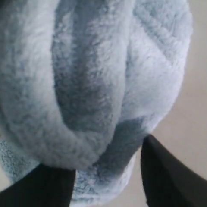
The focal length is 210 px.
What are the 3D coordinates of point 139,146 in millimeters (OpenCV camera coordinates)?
(18, 22, 110)

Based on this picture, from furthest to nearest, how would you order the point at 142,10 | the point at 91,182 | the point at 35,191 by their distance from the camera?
the point at 91,182 > the point at 142,10 > the point at 35,191

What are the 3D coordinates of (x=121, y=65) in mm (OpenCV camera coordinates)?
(7, -16, 89)

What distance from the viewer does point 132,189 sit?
151 mm

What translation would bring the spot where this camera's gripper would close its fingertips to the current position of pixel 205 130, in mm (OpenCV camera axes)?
(57, -11, 3)

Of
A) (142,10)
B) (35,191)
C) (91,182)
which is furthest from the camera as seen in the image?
(91,182)

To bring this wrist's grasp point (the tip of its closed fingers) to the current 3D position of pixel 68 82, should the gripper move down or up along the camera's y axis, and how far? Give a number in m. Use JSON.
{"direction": "up", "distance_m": 0.035}

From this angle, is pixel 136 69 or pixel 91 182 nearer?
pixel 136 69

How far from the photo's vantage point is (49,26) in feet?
0.25

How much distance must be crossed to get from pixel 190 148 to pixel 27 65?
105 mm

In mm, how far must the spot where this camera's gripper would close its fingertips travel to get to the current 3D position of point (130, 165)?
21

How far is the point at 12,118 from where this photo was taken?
7.8 centimetres

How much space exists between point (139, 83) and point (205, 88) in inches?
1.73

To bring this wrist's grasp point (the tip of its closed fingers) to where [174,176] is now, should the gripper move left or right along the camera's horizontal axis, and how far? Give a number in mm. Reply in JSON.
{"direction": "right", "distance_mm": 23}

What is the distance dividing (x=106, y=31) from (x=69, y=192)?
0.07 metres

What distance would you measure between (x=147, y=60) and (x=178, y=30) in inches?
0.92

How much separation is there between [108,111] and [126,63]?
0.89 inches

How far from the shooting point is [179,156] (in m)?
0.13

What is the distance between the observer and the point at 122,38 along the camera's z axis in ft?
0.28

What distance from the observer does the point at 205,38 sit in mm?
114

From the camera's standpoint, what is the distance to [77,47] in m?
0.08

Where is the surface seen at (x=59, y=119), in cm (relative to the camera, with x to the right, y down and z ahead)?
(-1.7, 0.6, 8.5)

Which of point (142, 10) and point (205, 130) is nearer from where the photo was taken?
point (142, 10)

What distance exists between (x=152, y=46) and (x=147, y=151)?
4.9 centimetres

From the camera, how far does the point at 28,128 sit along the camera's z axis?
79 mm

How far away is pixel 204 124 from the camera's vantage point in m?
0.12
